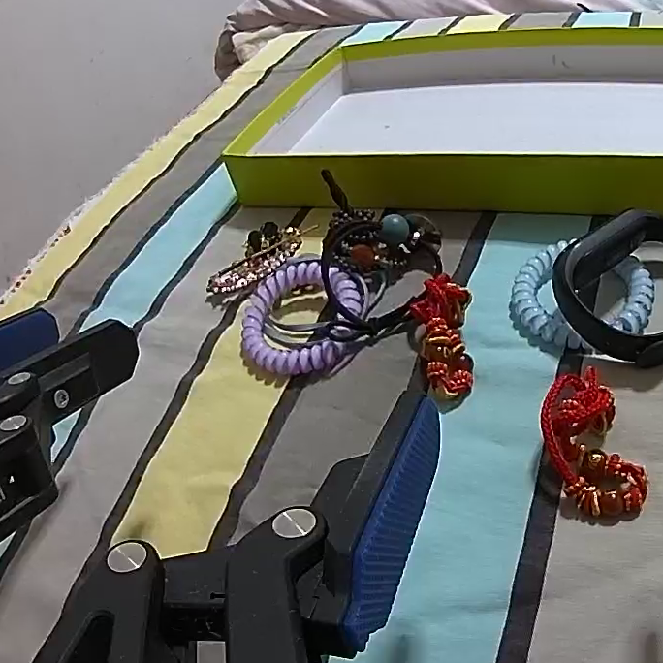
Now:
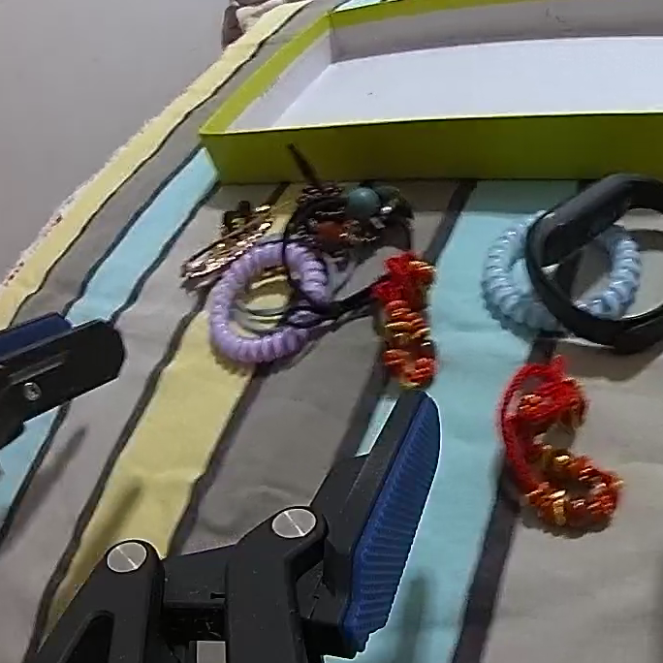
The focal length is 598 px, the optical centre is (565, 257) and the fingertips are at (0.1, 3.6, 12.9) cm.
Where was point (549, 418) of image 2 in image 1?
[584, 422]
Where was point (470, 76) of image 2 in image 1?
[481, 114]
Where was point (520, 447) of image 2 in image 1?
[560, 446]
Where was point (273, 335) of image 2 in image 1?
[310, 349]
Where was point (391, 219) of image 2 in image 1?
[419, 245]
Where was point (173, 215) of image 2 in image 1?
[190, 232]
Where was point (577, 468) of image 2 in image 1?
[610, 465]
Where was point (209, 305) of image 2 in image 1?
[241, 319]
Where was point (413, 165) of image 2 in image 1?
[433, 195]
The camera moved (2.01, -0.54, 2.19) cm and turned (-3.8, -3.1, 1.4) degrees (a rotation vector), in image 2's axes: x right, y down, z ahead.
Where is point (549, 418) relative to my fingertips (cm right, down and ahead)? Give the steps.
In image 1: (584, 422)
Lens distortion: small
Corrected for the turn = (584, 422) rotated by (3.8, 3.1, -1.4) degrees = (619, 380)
Parallax in x = 619 − 549 = 70 px
Pixels from centre = 619 − 565 = 54 px
Depth = (focal length × move right − pixels from centre × move ahead) / parallax = (598 × 2.01 − 54 × 2.19) / 70 = (1201.98 − 118.26) / 70 = 1083.72 / 70 = 15.5 cm
Right of the camera ≈ -0.4 cm
Down from the camera ≈ 4.3 cm
Offset = (right, down, depth) − fingertips = (-0.4, 4.3, 15.5) − (0.1, 3.6, 12.9) = (-0.5, 0.7, 2.6) cm
Would closing now pinch that exact spot? no
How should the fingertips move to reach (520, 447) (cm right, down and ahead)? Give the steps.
In image 1: (560, 446)
Lens distortion: small
Corrected for the turn = (560, 446) rotated by (3.8, 3.1, -1.4) degrees = (596, 403)
Parallax in x = 596 − 520 = 76 px
Pixels from centre = 596 − 565 = 31 px
Depth = (focal length × move right − pixels from centre × move ahead) / parallax = (598 × 2.01 − 31 × 2.19) / 76 = (1201.98 − 67.89) / 76 = 1134.09 / 76 = 14.9 cm
Right of the camera ≈ -1.2 cm
Down from the camera ≈ 4.9 cm
Offset = (right, down, depth) − fingertips = (-1.2, 4.9, 14.9) − (0.1, 3.6, 12.9) = (-1.3, 1.3, 2.0) cm
Would closing now pinch that exact spot? no
